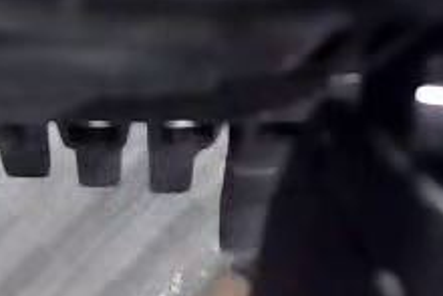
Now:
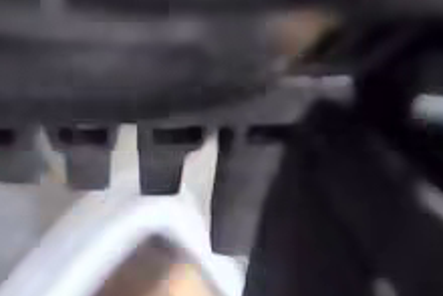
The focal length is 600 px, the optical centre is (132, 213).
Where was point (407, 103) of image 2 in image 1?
on the gripper
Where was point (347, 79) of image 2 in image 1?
on the gripper
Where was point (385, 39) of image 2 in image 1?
on the gripper
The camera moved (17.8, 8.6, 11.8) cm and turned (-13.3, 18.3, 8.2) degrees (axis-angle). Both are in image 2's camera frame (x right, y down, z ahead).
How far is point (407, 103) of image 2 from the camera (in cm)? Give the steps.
Match in image 1: it moves with the camera, so can't triangulate
Estimated depth ≈ 5.2 cm
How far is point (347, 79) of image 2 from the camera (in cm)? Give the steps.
Match in image 1: it moves with the camera, so can't triangulate
Estimated depth ≈ 5.7 cm
